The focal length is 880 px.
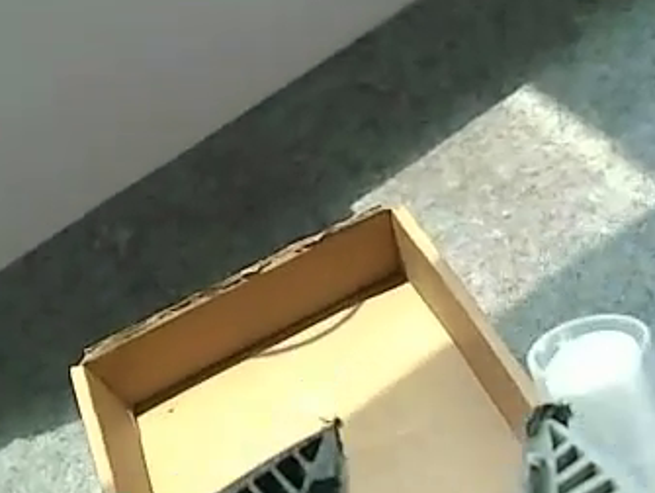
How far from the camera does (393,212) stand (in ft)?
1.235

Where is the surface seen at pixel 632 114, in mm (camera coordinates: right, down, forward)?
(149, -64, 434)

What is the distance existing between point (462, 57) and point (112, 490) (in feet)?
0.988

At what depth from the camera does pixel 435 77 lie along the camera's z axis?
49.0 cm

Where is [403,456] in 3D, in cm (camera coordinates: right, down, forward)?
(3.0, 8.3, 34.4)

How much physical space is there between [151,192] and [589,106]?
0.233m

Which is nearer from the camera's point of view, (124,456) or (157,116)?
(124,456)

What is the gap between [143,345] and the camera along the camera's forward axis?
37.9 cm

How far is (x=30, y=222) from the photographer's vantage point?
18.57 inches

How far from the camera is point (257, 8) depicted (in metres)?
0.479

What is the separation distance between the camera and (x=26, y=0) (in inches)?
16.18

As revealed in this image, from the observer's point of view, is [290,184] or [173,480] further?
[290,184]

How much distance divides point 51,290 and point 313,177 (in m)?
0.146

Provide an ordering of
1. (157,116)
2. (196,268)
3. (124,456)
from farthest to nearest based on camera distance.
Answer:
(157,116), (196,268), (124,456)

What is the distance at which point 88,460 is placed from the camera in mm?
383

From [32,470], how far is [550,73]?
0.321 metres

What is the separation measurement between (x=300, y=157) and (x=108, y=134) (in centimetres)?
9.9

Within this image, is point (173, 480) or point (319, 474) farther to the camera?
point (173, 480)

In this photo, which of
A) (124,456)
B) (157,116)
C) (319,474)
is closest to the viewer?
(319,474)

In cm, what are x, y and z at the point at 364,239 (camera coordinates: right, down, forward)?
(1.6, -0.3, 38.4)

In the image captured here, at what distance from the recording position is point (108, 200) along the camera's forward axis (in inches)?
19.29

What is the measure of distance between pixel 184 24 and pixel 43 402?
0.199 metres

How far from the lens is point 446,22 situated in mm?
519
